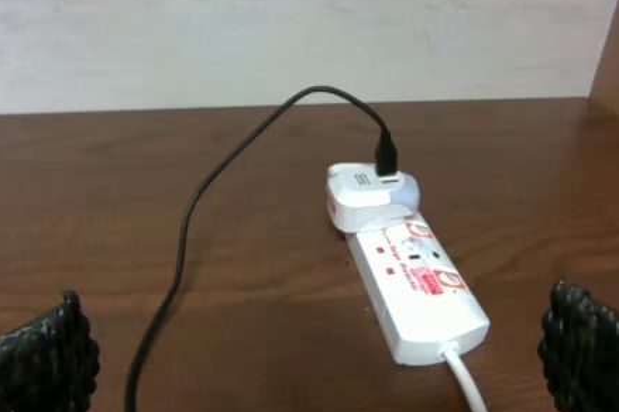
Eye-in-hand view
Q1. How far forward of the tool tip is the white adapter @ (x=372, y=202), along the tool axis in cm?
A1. 23.0

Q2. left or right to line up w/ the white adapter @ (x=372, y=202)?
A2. right

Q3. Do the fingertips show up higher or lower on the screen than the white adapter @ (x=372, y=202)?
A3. lower

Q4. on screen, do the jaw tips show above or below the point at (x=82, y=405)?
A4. above

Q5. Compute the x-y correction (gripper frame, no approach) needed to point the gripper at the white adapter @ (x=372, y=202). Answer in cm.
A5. right 4.7 and down 9.0

